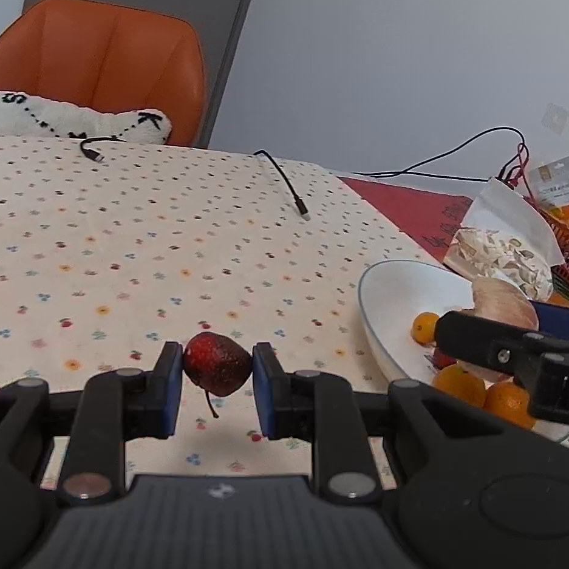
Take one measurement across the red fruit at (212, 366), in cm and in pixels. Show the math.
Real span ≈ 1.9 cm
Opposite edges: (199, 386), (232, 340)
Span in pixels = √((232 − 199)² + (386 − 340)²) = 57 px
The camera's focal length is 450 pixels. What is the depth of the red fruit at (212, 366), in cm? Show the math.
Distance from the camera = focal length × real span / span in pixels = 450 × 1.9 / 57 = 15.0 cm
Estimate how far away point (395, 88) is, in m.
1.11
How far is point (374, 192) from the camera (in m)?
0.69
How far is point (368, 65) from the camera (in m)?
1.19
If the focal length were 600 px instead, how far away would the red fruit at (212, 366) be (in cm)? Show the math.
Distance from the camera = focal length × real span / span in pixels = 600 × 1.9 / 57 = 20.0 cm
